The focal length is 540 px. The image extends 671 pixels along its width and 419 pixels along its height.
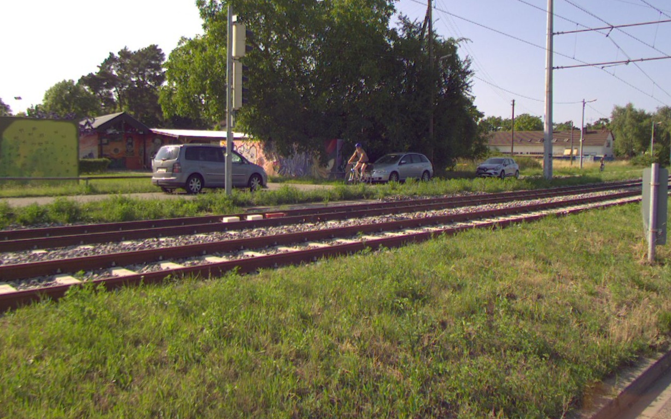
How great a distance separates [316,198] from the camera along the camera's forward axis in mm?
15253

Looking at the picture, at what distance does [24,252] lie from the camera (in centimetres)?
698

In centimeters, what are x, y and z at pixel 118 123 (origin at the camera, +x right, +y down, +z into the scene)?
(-2020, -772, 4876)

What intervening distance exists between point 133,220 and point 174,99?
24.0 meters

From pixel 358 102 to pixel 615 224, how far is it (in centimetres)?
2402

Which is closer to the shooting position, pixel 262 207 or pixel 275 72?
pixel 262 207

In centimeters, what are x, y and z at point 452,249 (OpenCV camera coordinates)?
(128, 42, 621)

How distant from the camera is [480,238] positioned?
262 inches

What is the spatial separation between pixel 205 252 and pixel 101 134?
4393 cm

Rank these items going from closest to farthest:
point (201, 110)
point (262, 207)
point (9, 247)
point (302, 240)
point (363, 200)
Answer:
1. point (9, 247)
2. point (302, 240)
3. point (262, 207)
4. point (363, 200)
5. point (201, 110)

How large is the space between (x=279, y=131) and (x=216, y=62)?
5.38m

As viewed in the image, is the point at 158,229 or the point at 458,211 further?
the point at 458,211

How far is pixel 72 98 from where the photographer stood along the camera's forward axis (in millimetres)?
59904

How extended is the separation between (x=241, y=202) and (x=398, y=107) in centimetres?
2039

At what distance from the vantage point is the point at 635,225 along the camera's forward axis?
9.49 meters

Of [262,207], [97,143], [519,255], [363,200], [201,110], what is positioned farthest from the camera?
[97,143]

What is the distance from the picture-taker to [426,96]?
106ft

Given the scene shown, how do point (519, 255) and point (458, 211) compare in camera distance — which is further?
point (458, 211)

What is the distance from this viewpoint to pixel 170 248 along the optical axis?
6992mm

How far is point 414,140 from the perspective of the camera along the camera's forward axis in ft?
111

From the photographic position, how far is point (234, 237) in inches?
342

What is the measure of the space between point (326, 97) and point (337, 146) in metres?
2.97

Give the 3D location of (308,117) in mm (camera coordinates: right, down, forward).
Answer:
(-1672, -5388, 32750)
